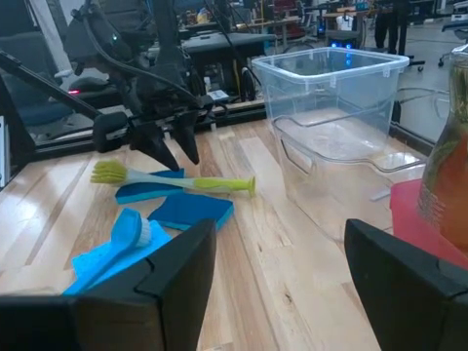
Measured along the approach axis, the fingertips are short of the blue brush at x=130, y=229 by 22.0 centimeters.
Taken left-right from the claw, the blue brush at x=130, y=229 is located 14.9 centimeters left.
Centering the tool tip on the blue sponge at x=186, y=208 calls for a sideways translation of 9.9 centimeters left.
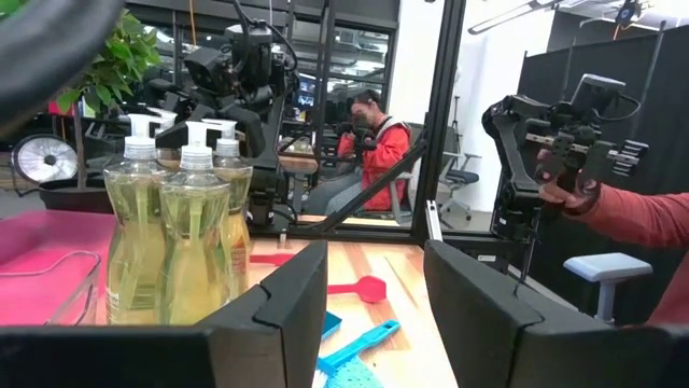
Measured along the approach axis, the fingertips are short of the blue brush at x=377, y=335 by 24.9 centimeters.
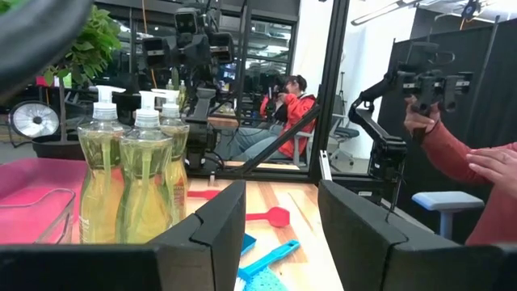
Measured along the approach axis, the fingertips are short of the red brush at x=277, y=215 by 35.1 centimeters.
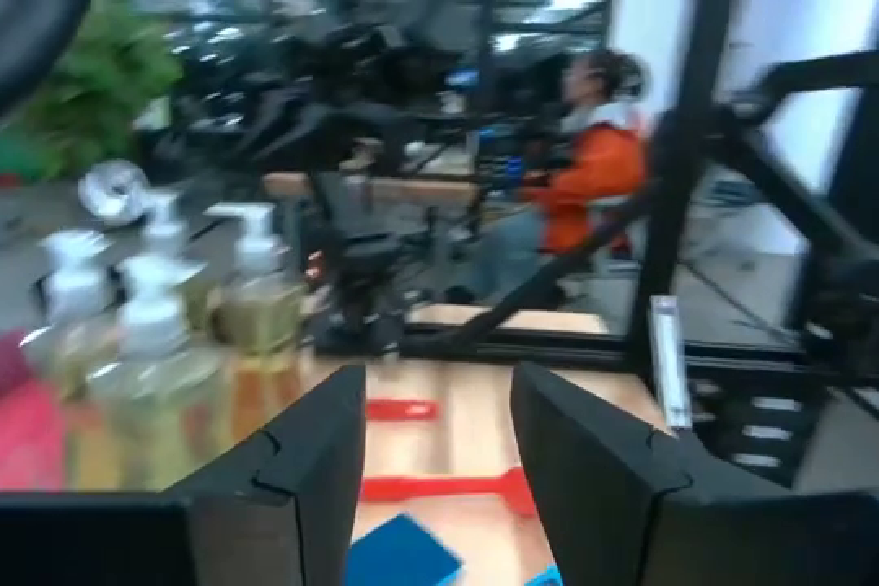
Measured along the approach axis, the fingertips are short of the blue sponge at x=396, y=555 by 19.3 centimeters.
